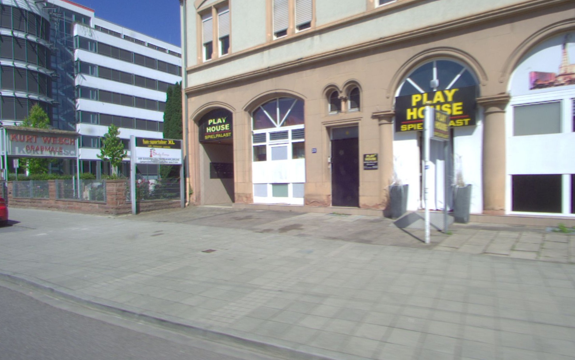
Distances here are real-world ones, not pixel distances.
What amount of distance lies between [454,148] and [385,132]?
1968 mm

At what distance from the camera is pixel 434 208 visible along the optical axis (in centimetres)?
876

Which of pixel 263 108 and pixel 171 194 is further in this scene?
pixel 171 194

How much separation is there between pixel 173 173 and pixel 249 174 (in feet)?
12.8

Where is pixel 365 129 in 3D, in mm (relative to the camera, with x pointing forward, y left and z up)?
(10575, -2318, 1446)

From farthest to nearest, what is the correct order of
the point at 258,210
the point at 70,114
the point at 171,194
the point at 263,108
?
the point at 70,114
the point at 171,194
the point at 263,108
the point at 258,210

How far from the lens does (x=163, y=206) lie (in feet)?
52.0

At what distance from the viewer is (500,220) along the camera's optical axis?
8.17m

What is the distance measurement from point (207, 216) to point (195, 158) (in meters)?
5.28

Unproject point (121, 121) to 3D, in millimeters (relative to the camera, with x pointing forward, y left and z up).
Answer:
(53729, 23859, 8159)

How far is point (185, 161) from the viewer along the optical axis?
53.5 feet

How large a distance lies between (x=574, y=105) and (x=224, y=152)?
11297 millimetres

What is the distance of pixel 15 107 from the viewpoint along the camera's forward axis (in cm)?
4137

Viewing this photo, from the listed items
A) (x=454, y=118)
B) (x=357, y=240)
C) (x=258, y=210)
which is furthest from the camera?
(x=258, y=210)

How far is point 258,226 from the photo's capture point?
9.59 m

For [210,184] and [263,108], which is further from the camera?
[210,184]

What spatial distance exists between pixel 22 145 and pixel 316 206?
21969mm

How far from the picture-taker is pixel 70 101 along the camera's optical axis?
49408 millimetres

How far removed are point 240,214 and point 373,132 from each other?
500 cm

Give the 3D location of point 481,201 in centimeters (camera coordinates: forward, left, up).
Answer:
(869, -486, -52)

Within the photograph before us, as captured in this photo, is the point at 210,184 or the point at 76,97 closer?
the point at 210,184

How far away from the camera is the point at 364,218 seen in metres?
10.0

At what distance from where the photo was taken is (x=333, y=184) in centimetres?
1151
